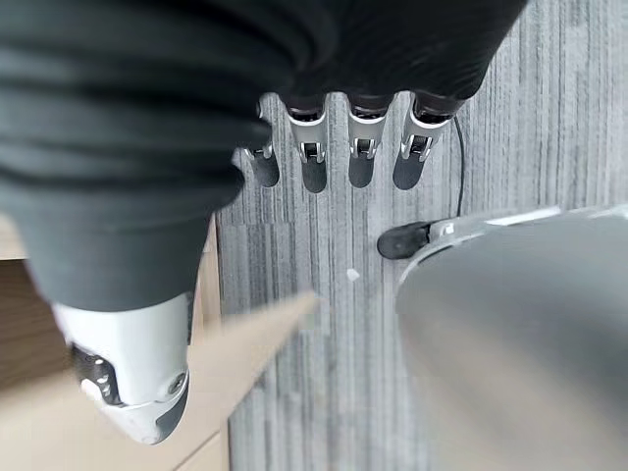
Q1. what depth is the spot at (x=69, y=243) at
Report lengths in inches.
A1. Approximately 2.1 inches.

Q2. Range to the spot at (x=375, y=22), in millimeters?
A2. Maybe 61 millimeters.

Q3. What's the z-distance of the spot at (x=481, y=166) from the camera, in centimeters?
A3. Maybe 56.4 centimeters.

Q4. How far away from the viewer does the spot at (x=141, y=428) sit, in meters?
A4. Roughly 0.078 meters from the viewpoint.

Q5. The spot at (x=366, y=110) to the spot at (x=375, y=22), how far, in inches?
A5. About 2.8 inches.

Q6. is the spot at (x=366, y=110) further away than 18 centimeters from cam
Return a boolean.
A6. false

